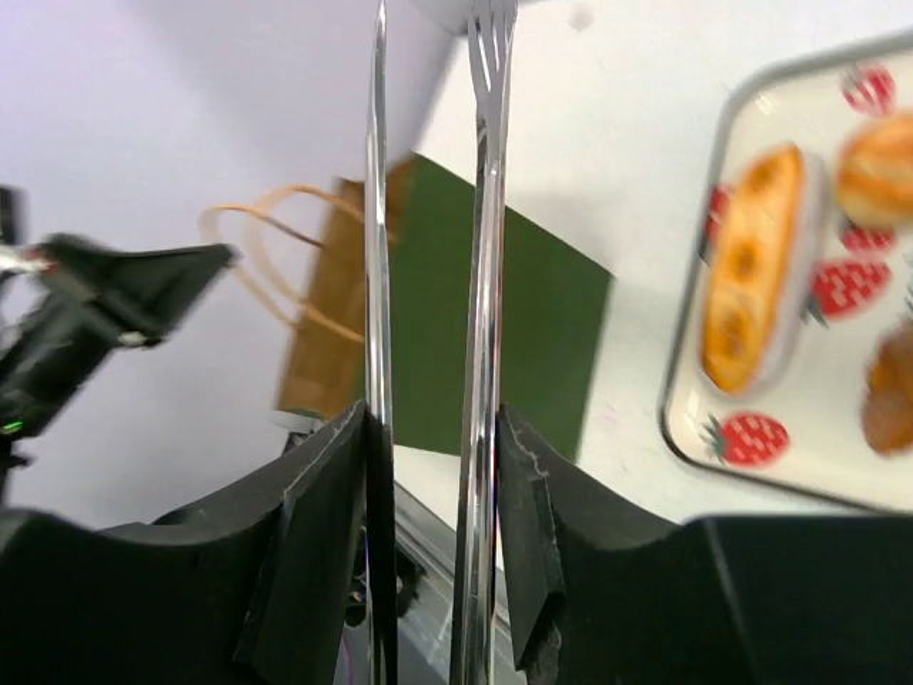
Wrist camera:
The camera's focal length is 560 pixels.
In inches, what are the coordinates of the bun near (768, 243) in a camera-aligned frame (x right, y down, z forward) whose origin is the gripper's fingertip point? (9.6, -3.9, 10.8)
